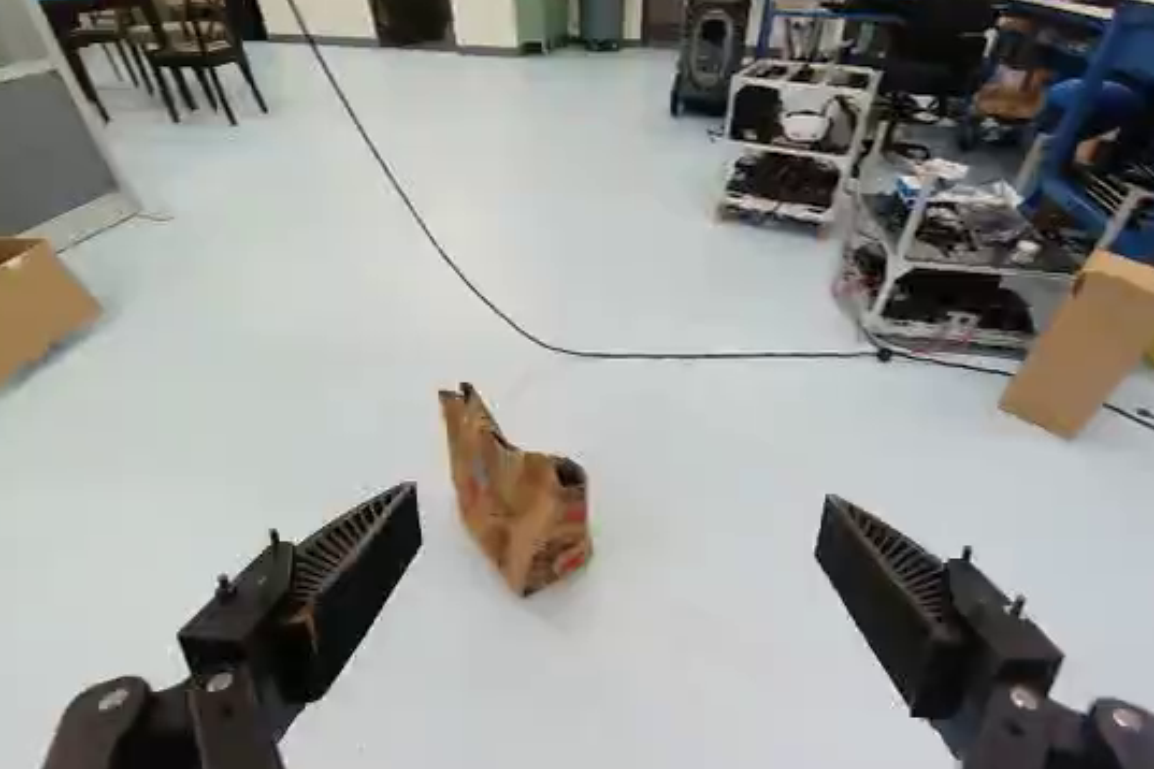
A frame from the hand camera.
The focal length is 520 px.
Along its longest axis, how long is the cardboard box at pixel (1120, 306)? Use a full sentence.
The longest side of the cardboard box at pixel (1120, 306) is approximately 19 inches.
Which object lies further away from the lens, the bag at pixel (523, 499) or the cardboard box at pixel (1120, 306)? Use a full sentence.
In terms of distance to the camera, between the bag at pixel (523, 499) and the cardboard box at pixel (1120, 306) the larger belongs to the cardboard box.
